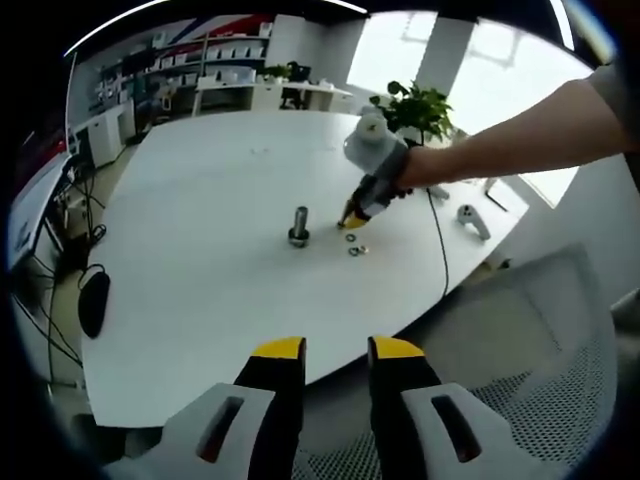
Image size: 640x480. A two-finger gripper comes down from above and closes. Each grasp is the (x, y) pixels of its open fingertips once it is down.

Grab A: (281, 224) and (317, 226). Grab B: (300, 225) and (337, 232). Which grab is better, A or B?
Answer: A

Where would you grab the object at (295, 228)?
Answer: [[281, 221], [318, 230]]

